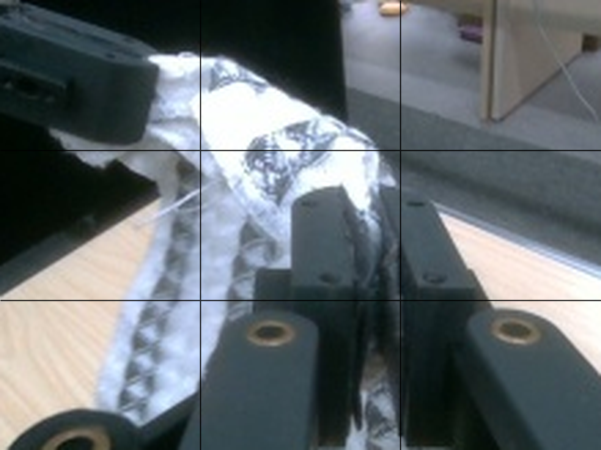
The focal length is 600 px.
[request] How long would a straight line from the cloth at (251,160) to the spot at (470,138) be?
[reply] Approx. 172.9cm.
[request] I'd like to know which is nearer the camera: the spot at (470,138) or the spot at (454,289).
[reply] The spot at (454,289).
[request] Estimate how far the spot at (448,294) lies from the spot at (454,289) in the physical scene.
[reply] Approx. 0.1cm.
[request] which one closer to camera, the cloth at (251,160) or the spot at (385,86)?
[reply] The cloth at (251,160).
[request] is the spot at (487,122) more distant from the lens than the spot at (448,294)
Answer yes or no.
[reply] Yes.
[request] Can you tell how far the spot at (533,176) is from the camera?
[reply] Approx. 157.4cm.
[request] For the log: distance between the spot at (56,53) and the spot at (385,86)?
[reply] Approx. 197.4cm.
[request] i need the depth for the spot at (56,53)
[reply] Approx. 14.2cm.
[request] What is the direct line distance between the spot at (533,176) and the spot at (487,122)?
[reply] Approx. 28.2cm.
